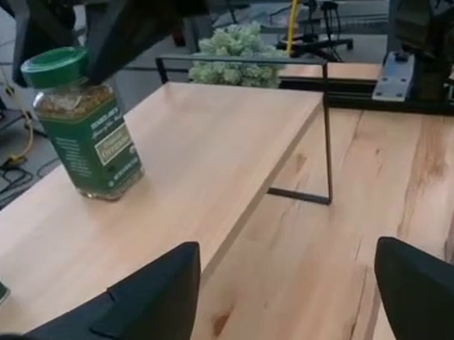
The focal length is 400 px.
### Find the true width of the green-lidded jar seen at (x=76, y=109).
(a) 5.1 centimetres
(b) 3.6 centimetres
a

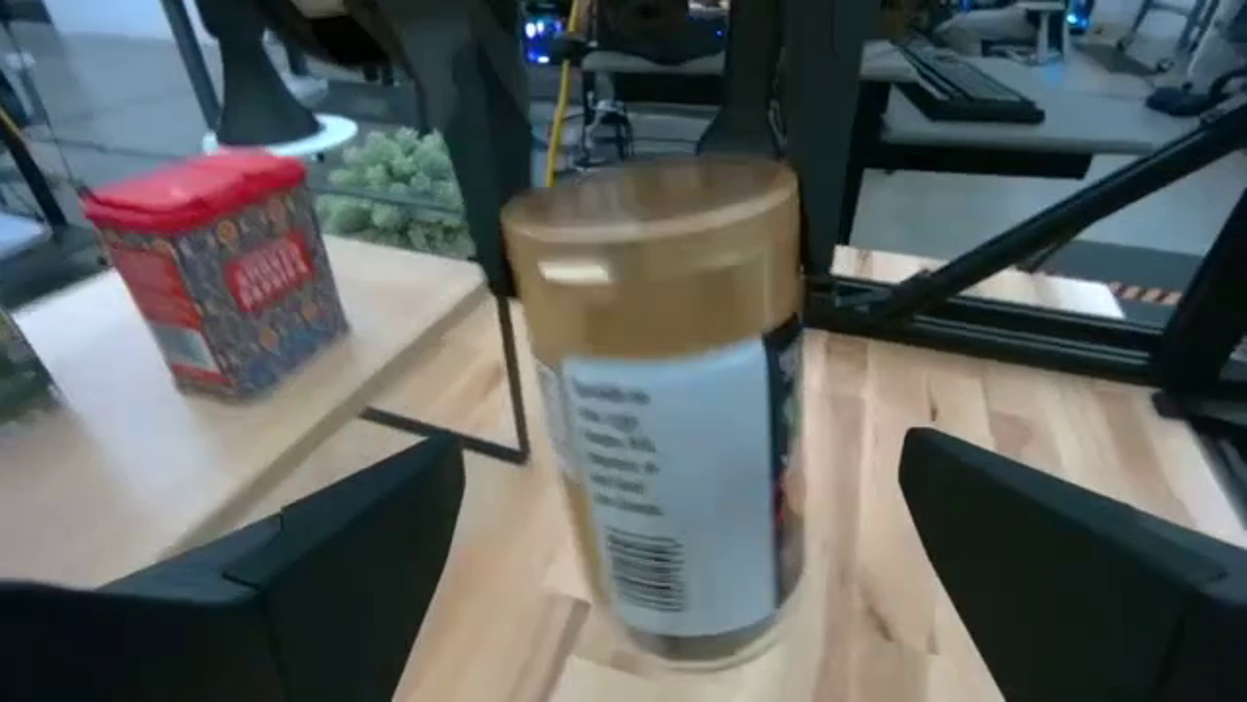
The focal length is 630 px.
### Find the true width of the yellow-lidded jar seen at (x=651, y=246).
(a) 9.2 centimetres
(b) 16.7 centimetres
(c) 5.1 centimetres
c

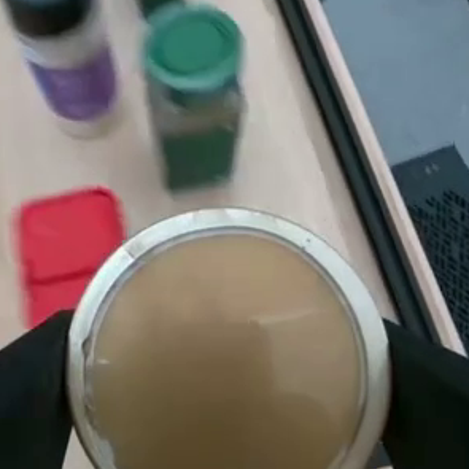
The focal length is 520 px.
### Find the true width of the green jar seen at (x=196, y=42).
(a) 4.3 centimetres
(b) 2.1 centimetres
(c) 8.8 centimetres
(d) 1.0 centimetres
a

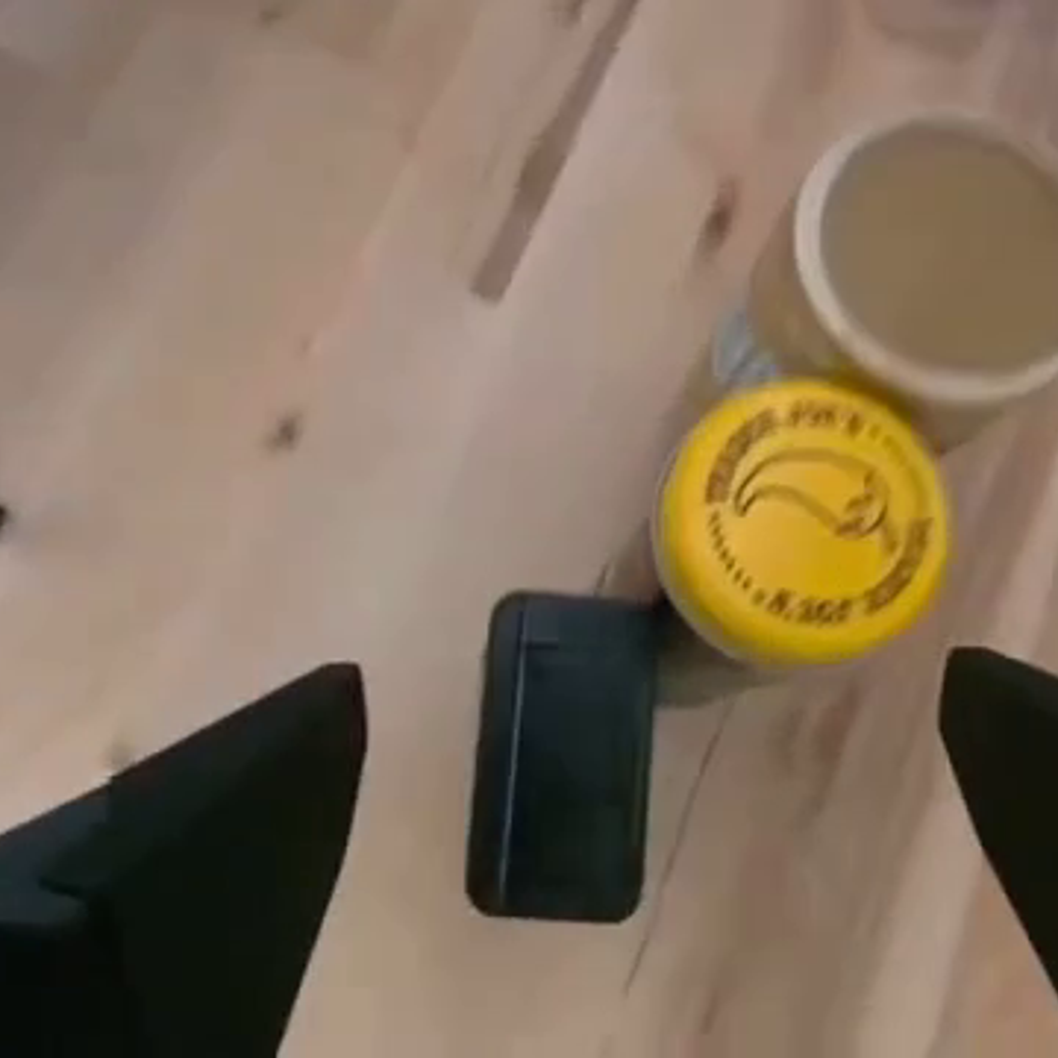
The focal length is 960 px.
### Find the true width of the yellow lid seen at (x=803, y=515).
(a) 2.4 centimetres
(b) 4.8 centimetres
b

